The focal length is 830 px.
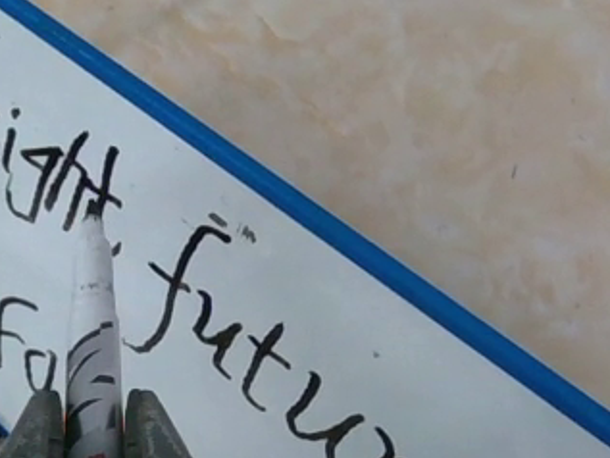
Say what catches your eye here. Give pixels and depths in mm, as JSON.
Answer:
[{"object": "board", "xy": [578, 441], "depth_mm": 214}, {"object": "white marker", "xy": [91, 349], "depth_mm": 143}]

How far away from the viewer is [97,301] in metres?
0.154

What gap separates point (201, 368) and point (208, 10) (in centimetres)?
22.8

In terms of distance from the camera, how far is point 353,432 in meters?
0.250

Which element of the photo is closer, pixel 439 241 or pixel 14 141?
pixel 14 141

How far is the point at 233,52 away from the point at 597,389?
230 millimetres

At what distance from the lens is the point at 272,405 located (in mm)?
263

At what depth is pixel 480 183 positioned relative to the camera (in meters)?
0.411

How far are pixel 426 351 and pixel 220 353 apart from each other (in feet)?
0.229

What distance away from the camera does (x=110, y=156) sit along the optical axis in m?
0.250

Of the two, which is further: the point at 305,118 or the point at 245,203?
the point at 305,118

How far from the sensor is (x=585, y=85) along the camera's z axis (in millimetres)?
420

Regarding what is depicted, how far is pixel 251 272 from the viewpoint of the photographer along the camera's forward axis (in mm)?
242

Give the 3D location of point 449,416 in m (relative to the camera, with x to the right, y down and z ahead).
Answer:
(0.037, 0.050, 0.230)

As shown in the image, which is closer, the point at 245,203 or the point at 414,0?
the point at 245,203

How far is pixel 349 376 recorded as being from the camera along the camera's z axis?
242 millimetres

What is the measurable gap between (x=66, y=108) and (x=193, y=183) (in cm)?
4.9

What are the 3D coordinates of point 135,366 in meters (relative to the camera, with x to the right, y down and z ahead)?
(-0.060, 0.049, 0.290)
